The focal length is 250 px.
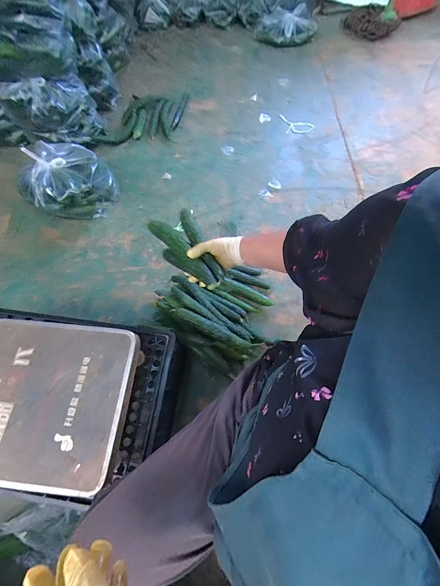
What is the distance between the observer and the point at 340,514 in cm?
15.3

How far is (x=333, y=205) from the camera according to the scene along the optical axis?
1.060 metres

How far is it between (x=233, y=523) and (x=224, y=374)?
0.534m

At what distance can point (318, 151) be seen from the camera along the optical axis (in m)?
1.181

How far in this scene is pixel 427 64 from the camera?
1.390m

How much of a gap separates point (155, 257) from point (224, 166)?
0.568 metres

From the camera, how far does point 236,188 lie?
1.126 meters

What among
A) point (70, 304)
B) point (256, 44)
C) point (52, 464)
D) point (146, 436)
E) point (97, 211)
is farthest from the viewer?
point (256, 44)

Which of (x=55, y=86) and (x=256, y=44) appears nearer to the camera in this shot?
(x=55, y=86)

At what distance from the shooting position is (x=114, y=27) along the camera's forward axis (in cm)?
138.3

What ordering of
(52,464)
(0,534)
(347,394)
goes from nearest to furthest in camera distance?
(347,394) → (52,464) → (0,534)

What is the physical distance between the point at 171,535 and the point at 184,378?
1.627ft

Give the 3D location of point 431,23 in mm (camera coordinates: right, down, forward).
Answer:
(1196, -1522, 1438)

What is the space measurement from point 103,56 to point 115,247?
97.0 centimetres

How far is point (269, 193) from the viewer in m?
1.114

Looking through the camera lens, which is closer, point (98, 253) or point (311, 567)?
point (311, 567)

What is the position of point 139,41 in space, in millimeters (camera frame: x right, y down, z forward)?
(-486, -1521, 1537)

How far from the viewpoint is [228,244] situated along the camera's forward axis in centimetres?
56.9

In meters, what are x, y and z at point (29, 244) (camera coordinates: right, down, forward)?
(-0.782, -0.199, 1.043)

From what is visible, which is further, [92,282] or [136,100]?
[136,100]

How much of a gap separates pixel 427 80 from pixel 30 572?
212.7 cm

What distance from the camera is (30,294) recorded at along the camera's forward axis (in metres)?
0.949

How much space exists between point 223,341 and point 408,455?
0.586 meters
